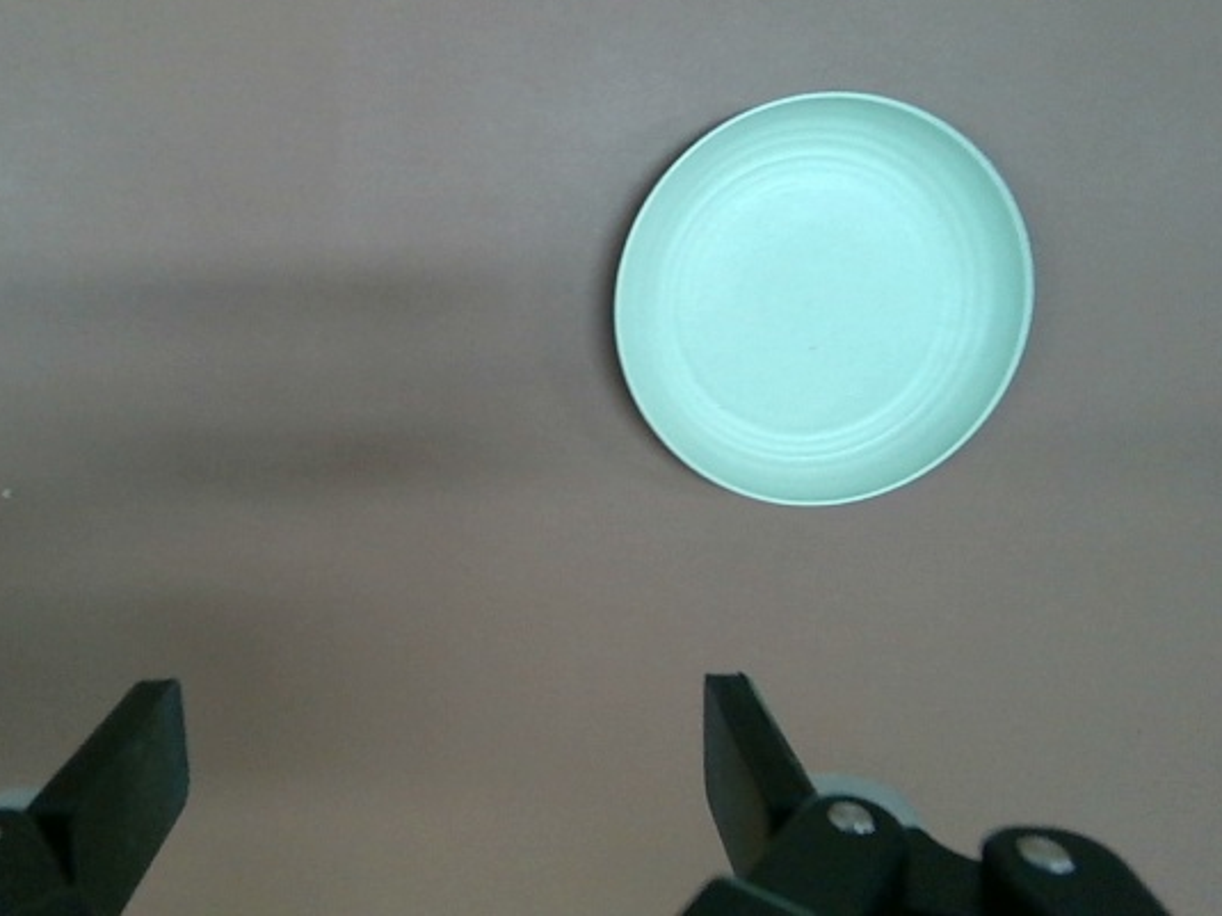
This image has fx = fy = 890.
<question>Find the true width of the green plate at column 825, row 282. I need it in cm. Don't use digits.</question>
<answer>Twenty-three centimetres.</answer>
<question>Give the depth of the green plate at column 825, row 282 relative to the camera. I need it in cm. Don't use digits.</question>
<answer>Fifty centimetres.</answer>
